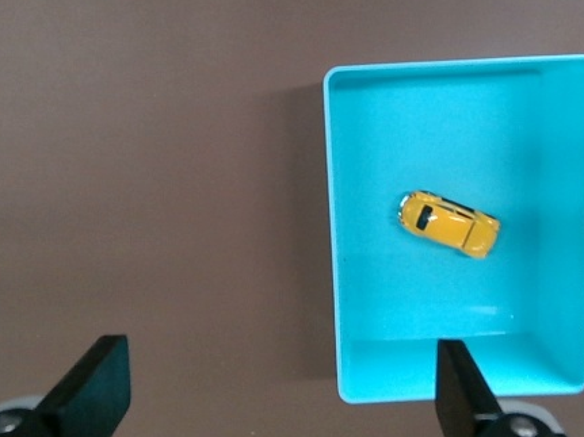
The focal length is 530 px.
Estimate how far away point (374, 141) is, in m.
0.563
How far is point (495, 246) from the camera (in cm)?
57.8
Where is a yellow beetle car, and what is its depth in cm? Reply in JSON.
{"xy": [441, 219], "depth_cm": 53.3}
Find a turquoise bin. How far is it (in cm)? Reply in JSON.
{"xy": [491, 134], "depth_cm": 56.1}
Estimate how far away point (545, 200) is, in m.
0.557
